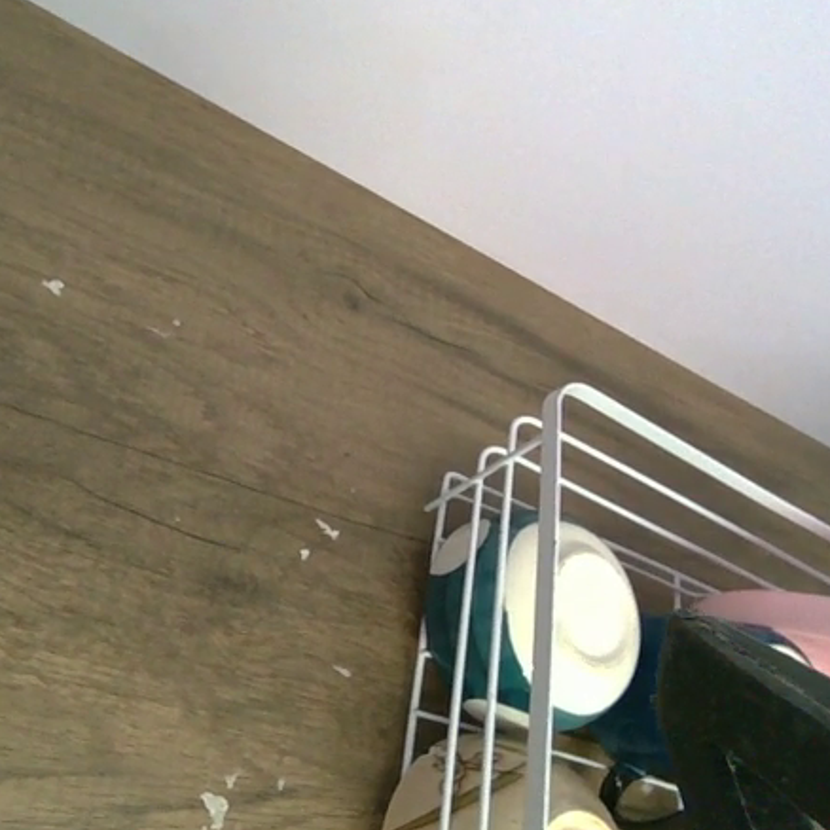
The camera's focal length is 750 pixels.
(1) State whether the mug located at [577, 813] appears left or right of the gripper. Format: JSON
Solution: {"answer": "right"}
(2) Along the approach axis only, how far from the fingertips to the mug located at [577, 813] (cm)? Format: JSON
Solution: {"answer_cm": 13.7}
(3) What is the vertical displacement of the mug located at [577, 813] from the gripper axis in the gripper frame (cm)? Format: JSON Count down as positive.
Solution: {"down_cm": 22.1}
